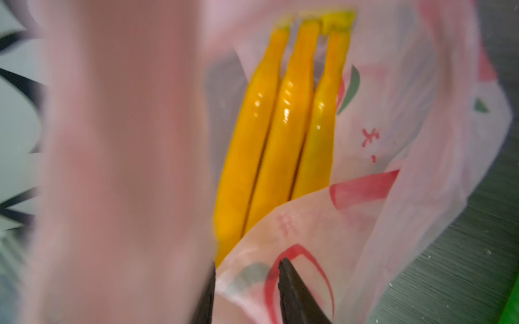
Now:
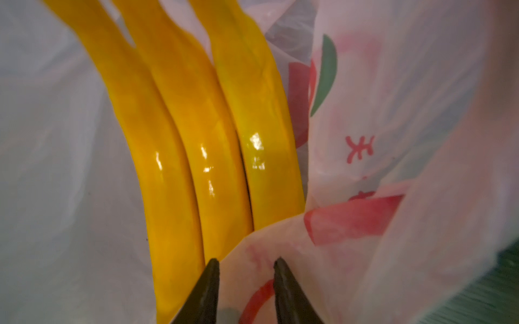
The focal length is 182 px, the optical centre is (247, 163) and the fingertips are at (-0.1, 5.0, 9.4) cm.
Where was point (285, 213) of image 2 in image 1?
[317, 184]
